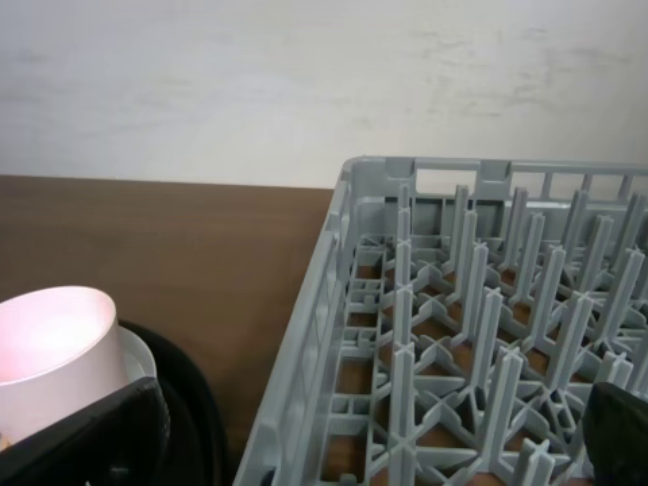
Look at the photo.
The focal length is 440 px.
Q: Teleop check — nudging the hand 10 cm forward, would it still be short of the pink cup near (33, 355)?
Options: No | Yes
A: Yes
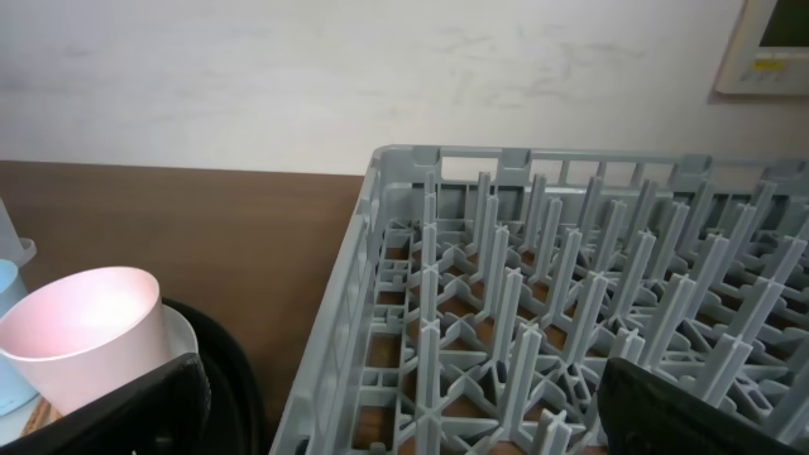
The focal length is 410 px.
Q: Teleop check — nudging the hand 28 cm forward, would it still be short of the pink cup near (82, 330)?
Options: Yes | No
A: No
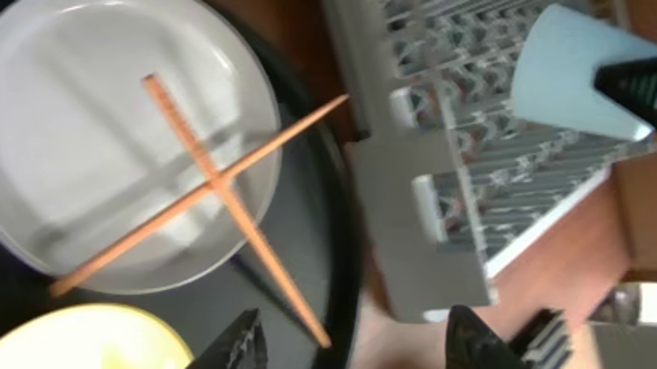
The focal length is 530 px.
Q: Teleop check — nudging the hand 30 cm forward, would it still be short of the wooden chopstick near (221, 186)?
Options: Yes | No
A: No
